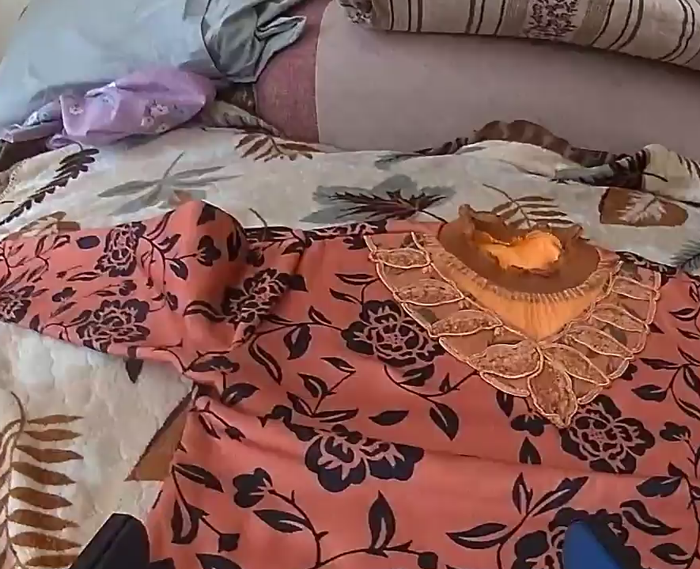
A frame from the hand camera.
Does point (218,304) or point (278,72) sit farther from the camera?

point (278,72)

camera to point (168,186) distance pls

56.3 cm

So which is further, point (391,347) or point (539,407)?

point (391,347)

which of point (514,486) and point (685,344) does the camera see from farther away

point (685,344)

